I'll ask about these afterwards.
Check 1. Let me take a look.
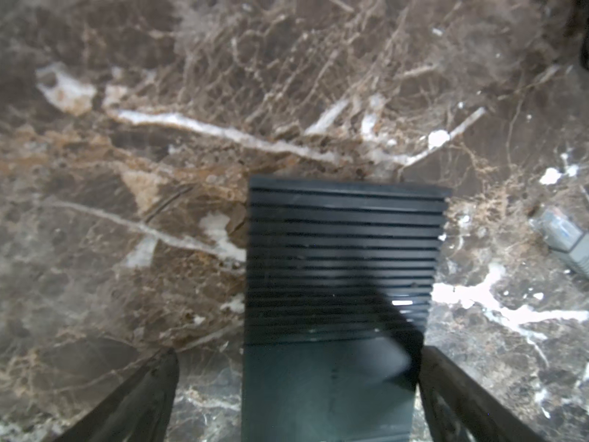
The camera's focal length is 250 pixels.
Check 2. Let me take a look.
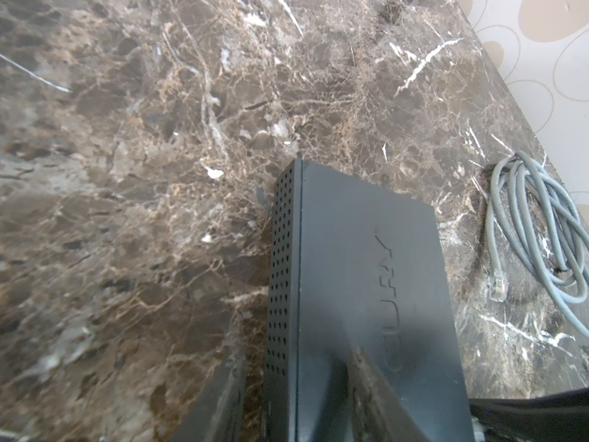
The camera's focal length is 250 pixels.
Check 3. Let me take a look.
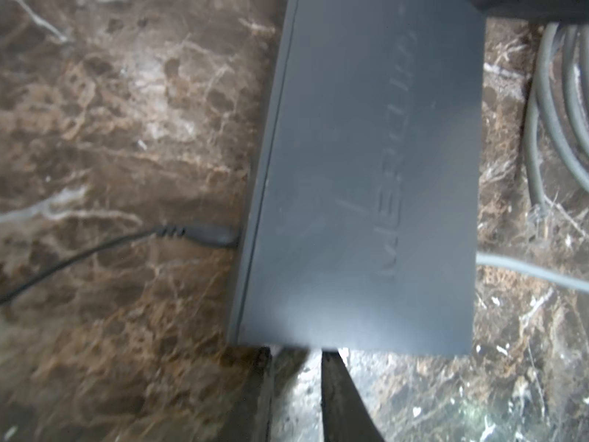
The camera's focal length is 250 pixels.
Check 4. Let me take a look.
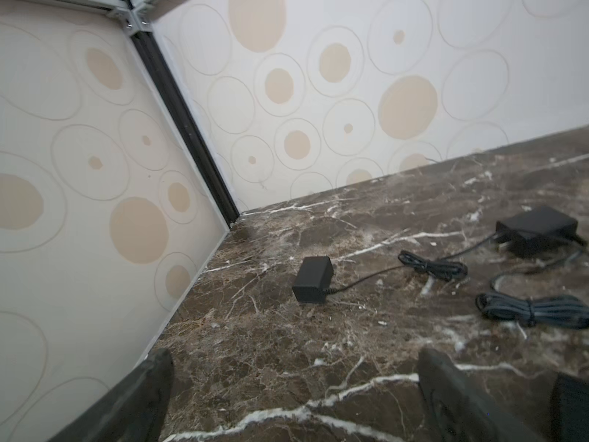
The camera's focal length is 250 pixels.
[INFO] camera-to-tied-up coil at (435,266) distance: 25 centimeters
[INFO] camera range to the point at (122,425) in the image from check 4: 7 centimeters
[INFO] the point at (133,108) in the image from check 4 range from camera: 45 centimeters
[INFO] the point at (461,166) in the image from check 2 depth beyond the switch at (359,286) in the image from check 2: 14 centimeters
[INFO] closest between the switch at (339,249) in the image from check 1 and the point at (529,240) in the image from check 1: The switch at (339,249) in the image from check 1
